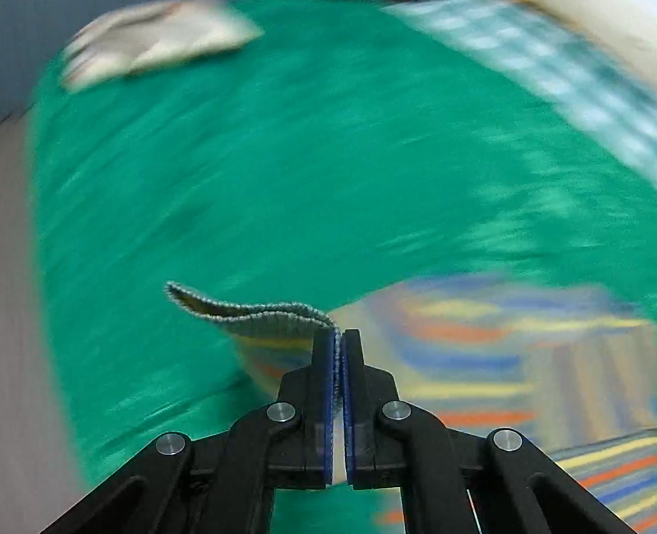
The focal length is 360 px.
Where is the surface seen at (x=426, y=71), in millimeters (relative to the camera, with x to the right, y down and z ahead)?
(233, -459, 729)

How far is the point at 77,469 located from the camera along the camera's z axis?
7.68 inches

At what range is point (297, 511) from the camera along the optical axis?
207mm

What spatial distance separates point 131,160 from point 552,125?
35.09 inches

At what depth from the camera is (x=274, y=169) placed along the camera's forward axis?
41.9 centimetres

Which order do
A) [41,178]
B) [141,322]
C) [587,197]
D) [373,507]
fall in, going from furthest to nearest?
[587,197] → [41,178] → [141,322] → [373,507]

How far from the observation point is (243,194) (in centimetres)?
38.6

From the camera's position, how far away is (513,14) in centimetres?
113.0

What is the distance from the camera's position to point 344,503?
0.216 meters

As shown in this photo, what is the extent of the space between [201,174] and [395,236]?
0.236 metres

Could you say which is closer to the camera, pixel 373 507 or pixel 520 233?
pixel 373 507

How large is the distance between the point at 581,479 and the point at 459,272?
0.851ft

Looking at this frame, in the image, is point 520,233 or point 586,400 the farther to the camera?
point 520,233

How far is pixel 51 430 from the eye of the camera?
0.207 m

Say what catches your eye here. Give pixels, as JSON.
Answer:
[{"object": "sleeve cuff", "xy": [245, 314]}]

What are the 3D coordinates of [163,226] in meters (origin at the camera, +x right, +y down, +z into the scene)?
(-0.172, -0.041, 0.340)

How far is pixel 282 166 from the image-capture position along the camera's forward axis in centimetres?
42.3

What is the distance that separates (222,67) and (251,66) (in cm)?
5.7
